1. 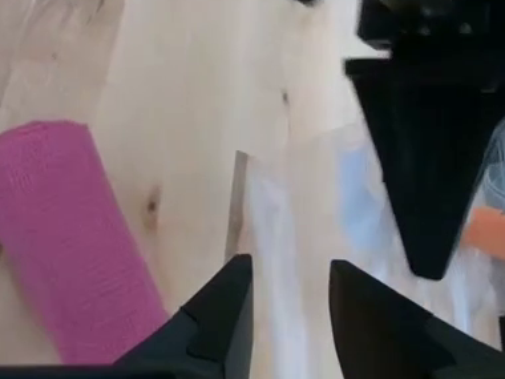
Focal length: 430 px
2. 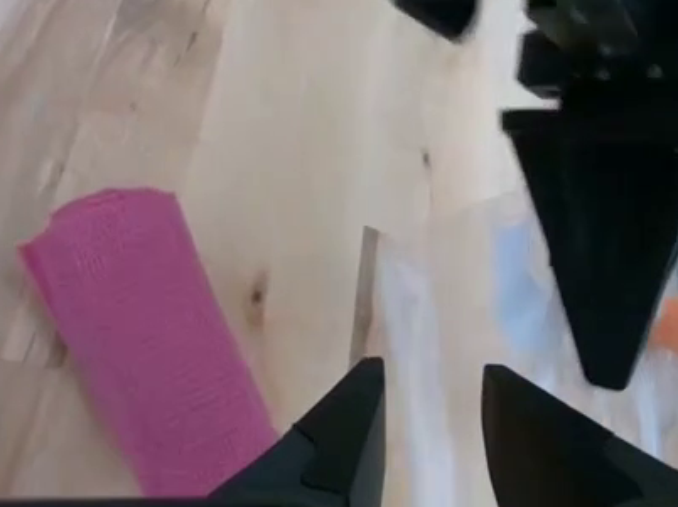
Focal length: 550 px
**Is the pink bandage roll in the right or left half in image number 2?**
left

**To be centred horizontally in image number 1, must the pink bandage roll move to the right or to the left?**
right

